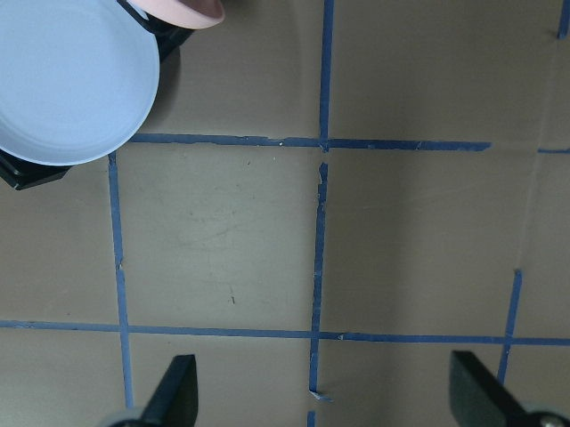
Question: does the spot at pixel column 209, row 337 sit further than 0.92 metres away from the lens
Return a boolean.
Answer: False

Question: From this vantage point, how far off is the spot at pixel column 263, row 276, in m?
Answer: 0.497 metres

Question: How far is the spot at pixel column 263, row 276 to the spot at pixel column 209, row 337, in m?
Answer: 0.108 metres

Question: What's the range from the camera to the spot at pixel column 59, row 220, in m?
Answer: 0.486 metres

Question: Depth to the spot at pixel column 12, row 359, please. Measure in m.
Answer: 0.532 metres

